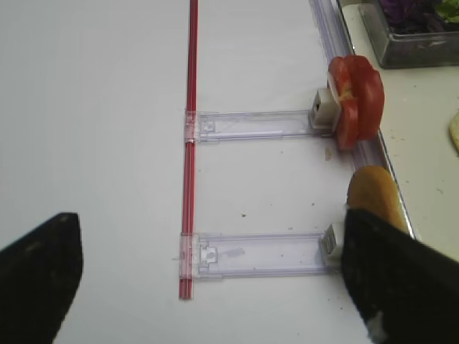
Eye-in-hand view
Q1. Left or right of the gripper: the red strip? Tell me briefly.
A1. Left, no doubt.

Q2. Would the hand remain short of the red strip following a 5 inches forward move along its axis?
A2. yep

